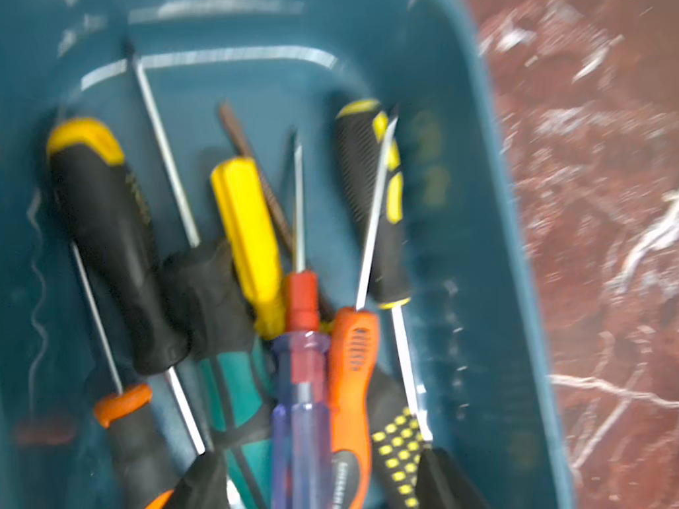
estimated depth of the blue storage box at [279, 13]: 17.8 centimeters
the orange-handled screwdriver at [354, 338] left/right of gripper: right
the yellow handle in-plane TCP correction: left 3.3 centimeters; up 2.3 centimeters
